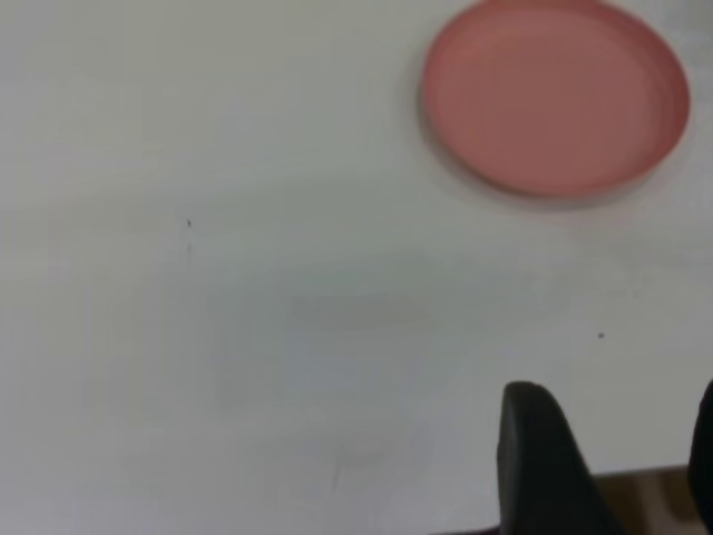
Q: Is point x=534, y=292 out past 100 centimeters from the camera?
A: Nope.
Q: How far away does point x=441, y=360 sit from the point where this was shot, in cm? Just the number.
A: 43.6
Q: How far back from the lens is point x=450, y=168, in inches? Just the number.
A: 19.7
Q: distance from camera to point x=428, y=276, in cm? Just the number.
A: 46.1
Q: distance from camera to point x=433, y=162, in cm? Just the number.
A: 50.2
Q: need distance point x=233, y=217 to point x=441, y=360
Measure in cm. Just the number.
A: 17.5
